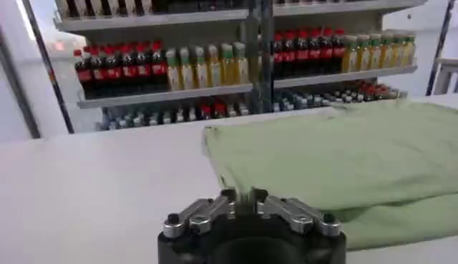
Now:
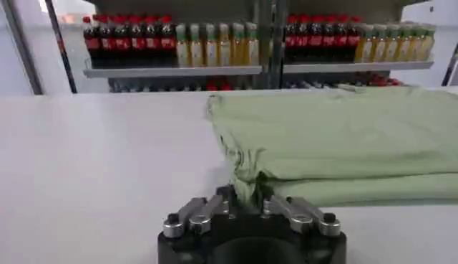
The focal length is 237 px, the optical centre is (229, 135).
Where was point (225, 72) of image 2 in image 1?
[217, 92]
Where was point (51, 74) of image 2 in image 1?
[44, 106]
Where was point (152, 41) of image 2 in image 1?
[144, 68]
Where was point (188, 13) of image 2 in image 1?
[177, 38]
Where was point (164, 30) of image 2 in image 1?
[155, 57]
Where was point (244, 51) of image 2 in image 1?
[234, 70]
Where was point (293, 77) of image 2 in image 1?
[284, 91]
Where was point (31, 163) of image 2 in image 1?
[33, 220]
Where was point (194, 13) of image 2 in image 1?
[182, 37]
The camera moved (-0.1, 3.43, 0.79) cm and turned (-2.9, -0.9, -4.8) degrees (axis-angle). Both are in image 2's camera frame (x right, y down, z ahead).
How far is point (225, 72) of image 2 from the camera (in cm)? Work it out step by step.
Same point in image 1: (217, 92)
Lens distortion: small
Without the rotation = (217, 92) rotated by (2.9, 0.9, 4.8) degrees = (225, 79)
Shift in y = 79 − 72 = 7 px, too small to triangulate
Estimated depth ≈ 123.2 cm
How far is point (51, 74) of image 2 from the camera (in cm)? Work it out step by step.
Same point in image 1: (44, 106)
Lens distortion: small
Without the rotation = (44, 106) rotated by (2.9, 0.9, 4.8) degrees = (52, 79)
Shift in y = 79 − 74 = 5 px, too small to triangulate
Estimated depth ≈ 173.3 cm
